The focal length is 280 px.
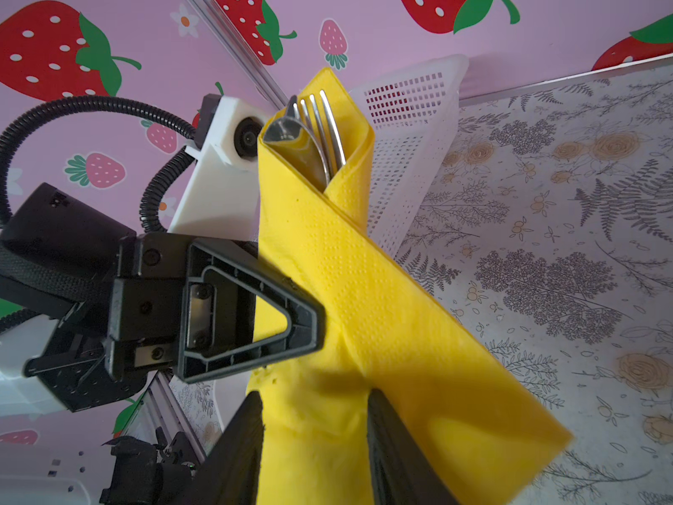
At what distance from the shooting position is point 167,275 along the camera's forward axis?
0.13 meters

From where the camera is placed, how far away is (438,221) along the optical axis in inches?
17.24

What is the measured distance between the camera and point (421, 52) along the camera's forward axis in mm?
522

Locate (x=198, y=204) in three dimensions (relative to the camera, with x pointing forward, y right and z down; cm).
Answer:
(15.3, -7.8, -2.5)

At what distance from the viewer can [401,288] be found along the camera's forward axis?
92 millimetres

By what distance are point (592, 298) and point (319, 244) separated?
0.32m

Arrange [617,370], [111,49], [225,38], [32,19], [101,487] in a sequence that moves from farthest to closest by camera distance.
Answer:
1. [225,38]
2. [111,49]
3. [32,19]
4. [101,487]
5. [617,370]

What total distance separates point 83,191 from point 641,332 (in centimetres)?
82.8

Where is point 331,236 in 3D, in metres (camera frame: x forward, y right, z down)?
(0.099, -0.002, -0.005)

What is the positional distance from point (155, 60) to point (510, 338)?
79.2cm

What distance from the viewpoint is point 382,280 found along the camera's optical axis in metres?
0.09

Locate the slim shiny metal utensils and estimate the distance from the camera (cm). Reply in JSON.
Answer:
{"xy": [315, 131], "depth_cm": 11.3}

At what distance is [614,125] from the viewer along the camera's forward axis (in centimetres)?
36.5

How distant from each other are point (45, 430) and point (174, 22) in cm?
85.3

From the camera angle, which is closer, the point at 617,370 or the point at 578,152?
the point at 617,370

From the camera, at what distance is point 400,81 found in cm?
50.8

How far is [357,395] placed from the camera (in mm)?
94

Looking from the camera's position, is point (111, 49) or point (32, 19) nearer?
point (32, 19)
